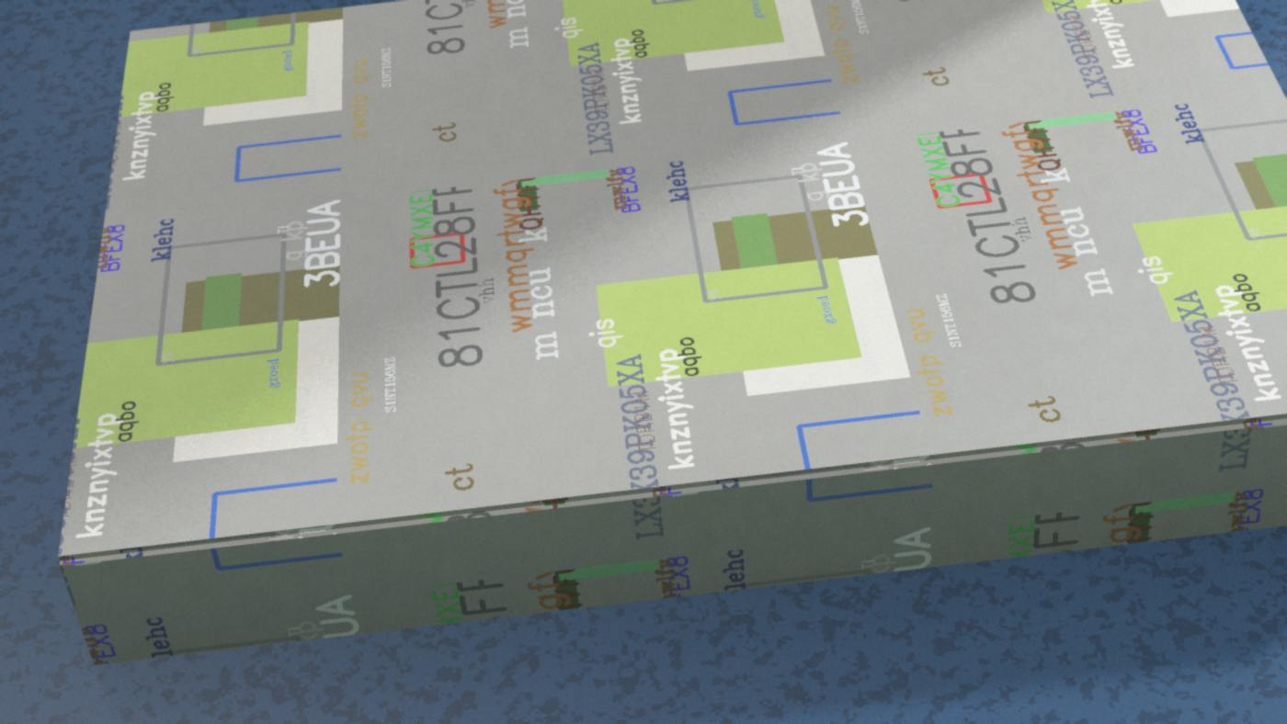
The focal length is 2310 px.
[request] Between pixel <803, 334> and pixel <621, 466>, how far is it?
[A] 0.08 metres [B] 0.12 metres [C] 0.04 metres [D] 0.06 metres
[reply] C
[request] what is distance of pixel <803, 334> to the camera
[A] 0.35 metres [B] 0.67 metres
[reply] A
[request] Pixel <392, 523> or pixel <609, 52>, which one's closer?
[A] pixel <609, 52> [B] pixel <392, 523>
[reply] B
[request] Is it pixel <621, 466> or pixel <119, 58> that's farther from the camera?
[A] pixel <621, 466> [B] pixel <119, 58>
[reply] B
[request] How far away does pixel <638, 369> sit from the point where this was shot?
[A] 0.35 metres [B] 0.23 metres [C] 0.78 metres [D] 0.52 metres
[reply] A
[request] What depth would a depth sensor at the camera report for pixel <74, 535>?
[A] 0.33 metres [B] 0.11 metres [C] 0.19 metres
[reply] A
